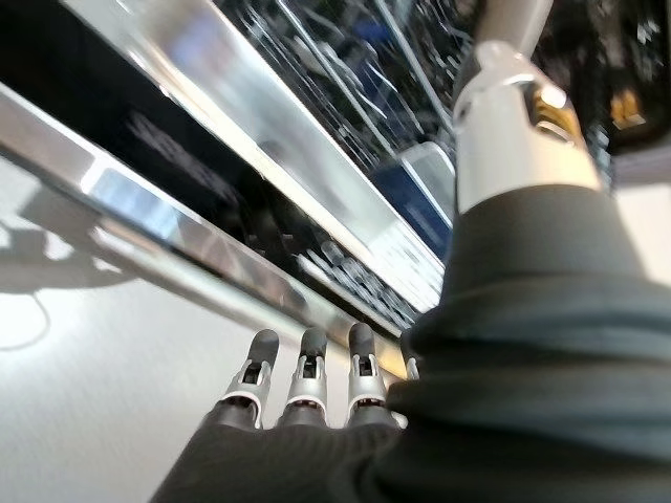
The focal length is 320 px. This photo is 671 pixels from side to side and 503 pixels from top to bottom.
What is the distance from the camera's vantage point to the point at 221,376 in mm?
685

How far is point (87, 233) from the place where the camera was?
532 millimetres

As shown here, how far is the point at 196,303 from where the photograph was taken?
65.0 cm
